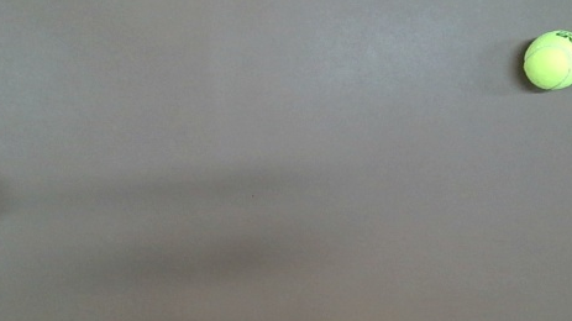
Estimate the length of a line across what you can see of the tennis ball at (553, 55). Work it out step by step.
True size ≈ 6.5 cm
Edges: (548, 32), (562, 87)
Apparent size = sqrt((562 - 548)^2 + (87 - 32)^2) = 57 px
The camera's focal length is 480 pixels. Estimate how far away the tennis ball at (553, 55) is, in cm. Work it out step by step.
Depth = focal length * true size / apparent size = 480 * 6.5 / 57 = 54.7 cm
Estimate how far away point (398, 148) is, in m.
0.62
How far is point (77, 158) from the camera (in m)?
0.63
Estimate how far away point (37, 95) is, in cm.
61.4
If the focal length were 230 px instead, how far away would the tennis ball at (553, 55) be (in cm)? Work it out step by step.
Depth = focal length * true size / apparent size = 230 * 6.5 / 57 = 26.2 cm
